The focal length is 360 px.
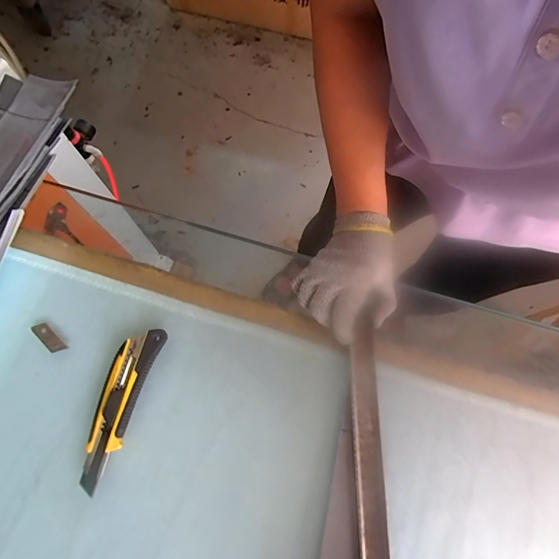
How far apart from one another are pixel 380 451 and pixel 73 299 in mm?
384

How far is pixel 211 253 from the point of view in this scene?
1294mm

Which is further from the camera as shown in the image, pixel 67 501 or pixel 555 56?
pixel 67 501

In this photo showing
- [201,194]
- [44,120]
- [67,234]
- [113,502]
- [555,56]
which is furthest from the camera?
[201,194]

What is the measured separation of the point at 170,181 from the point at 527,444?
1.358m

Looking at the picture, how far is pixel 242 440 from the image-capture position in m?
0.378

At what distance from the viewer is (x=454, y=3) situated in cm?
18.0

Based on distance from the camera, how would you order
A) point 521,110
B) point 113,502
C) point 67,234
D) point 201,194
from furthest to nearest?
point 201,194 → point 67,234 → point 113,502 → point 521,110

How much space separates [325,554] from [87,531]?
23.1 centimetres

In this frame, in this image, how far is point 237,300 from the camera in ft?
1.422

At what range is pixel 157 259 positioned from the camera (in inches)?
46.19

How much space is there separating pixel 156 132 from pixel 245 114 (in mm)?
376

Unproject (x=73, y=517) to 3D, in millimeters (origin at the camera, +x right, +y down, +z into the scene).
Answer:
(-203, 235, 355)

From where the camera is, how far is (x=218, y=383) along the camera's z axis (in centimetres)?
40.0

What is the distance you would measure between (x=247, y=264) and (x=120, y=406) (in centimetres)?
93.1

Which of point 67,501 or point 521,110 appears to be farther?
point 67,501

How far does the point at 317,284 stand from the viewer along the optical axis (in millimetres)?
376

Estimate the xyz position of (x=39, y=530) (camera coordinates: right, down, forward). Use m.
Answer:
(-0.239, 0.249, 0.358)

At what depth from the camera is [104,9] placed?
1.767m

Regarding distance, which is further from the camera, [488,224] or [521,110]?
[488,224]

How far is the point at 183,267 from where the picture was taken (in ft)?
4.148

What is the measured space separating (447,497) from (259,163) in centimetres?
128.2

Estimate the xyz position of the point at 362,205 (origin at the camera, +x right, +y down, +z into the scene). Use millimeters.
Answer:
(91, -81, 398)
